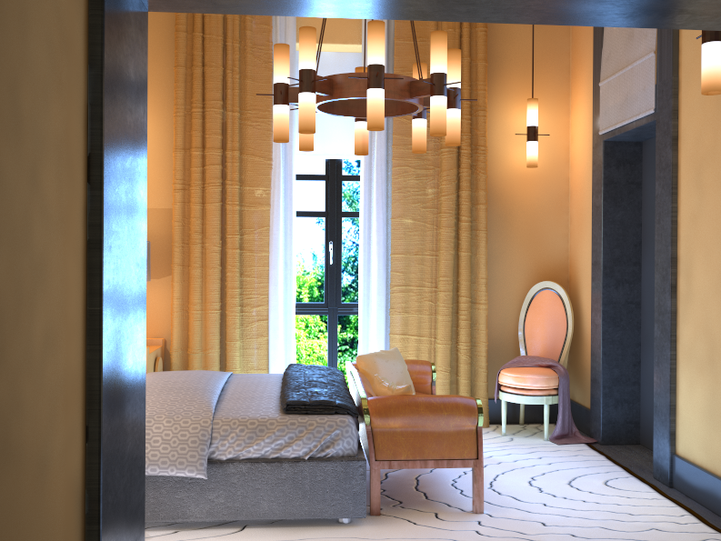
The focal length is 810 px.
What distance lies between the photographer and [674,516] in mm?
4080

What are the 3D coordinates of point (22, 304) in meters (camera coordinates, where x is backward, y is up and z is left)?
(-1.59, -0.07, 0.66)

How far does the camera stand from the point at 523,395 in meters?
5.79

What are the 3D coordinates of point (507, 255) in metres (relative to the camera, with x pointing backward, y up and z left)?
(-6.46, 0.12, -1.18)

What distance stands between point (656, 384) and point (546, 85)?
2755mm

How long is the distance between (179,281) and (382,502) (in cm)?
258

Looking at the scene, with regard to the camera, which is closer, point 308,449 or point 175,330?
point 308,449

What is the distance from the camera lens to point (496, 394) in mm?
6108

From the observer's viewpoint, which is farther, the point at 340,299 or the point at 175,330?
the point at 340,299

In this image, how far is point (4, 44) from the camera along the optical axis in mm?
1482

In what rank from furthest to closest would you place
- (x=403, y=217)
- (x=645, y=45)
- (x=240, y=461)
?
(x=403, y=217) → (x=645, y=45) → (x=240, y=461)

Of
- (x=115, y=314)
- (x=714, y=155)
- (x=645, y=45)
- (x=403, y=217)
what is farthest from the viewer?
(x=403, y=217)

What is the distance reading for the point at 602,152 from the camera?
224 inches

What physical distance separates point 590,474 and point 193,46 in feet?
13.5

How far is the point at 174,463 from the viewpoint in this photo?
3.76m

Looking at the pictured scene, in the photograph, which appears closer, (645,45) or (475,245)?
(645,45)

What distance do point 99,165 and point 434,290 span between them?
442 centimetres

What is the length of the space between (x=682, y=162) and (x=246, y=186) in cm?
313

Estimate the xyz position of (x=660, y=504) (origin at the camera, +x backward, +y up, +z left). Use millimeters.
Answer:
(-4293, -1248, -1603)

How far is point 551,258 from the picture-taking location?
21.3ft

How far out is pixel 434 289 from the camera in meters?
6.28

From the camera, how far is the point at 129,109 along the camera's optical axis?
2.36 meters

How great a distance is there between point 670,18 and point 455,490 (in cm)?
285
